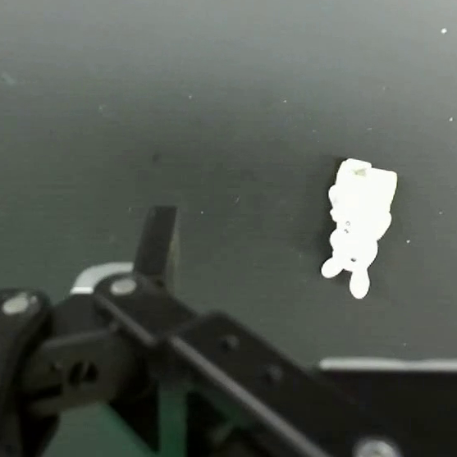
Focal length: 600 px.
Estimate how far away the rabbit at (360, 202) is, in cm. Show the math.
Physical span ~ 8.1 cm
Endpoints: (349, 273), (367, 162)
Apparent span = sqrt((367 - 349)**2 + (273 - 162)**2) = 112 px
Depth = focal length * physical span / apparent span = 600 * 8.1 / 112 = 43.4 cm
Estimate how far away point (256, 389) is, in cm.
8.2
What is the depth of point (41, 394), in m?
0.112
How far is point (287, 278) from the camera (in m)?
0.460
